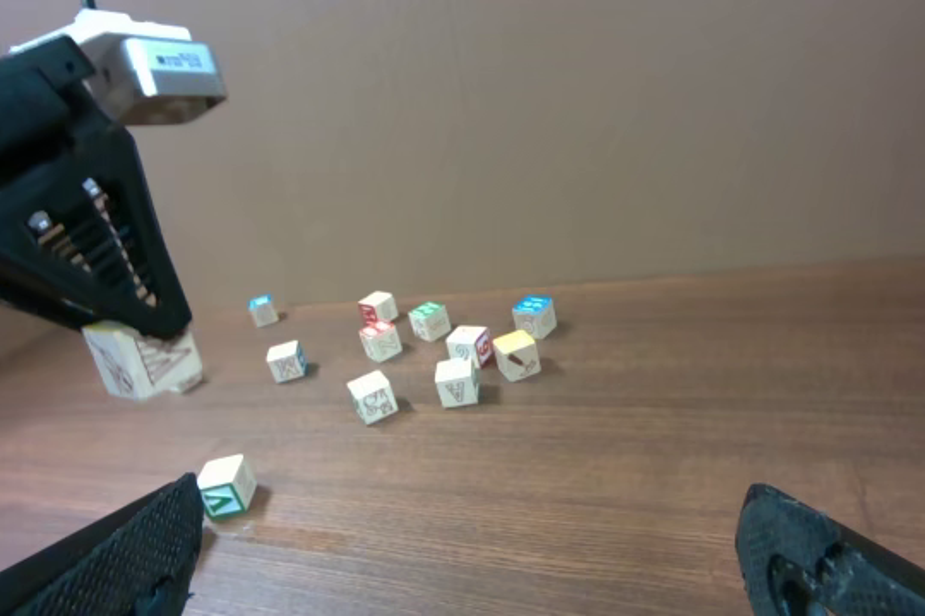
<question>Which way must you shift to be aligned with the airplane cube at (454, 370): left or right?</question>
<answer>left</answer>
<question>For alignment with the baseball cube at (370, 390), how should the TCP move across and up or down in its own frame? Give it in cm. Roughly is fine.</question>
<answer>It's 8 cm to the left and 18 cm down in the gripper's frame.</answer>
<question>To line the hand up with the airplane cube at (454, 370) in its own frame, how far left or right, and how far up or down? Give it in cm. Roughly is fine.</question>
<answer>The sideways and vertical offset from the gripper's axis to the airplane cube at (454, 370) is 2 cm to the left and 17 cm down.</answer>
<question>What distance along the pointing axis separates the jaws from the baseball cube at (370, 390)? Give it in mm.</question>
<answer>Approximately 314 mm.</answer>
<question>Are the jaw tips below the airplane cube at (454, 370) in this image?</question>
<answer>Yes.</answer>
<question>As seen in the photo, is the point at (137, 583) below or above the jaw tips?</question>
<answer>The point at (137, 583) appears below the jaw tips in the photo.</answer>
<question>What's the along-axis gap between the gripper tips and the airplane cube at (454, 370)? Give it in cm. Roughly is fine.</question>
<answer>Around 32 cm forward.</answer>
